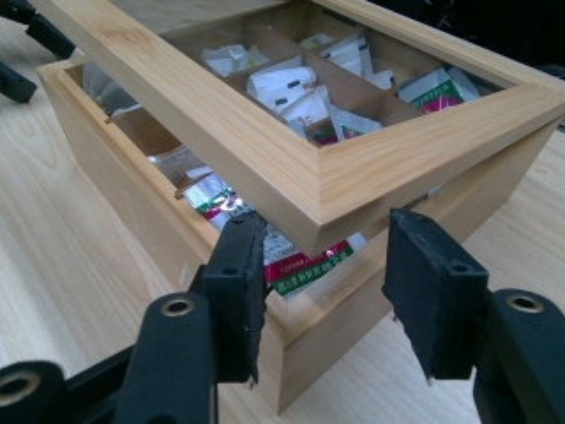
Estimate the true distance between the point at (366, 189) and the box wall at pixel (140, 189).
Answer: Roughly 11.1 cm
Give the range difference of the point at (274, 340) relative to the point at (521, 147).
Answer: Roughly -7.8 cm
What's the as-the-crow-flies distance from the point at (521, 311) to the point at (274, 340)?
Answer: Roughly 8.1 cm
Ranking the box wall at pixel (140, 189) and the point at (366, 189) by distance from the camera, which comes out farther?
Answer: The box wall at pixel (140, 189)
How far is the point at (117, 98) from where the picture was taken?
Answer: Roughly 24.0 cm
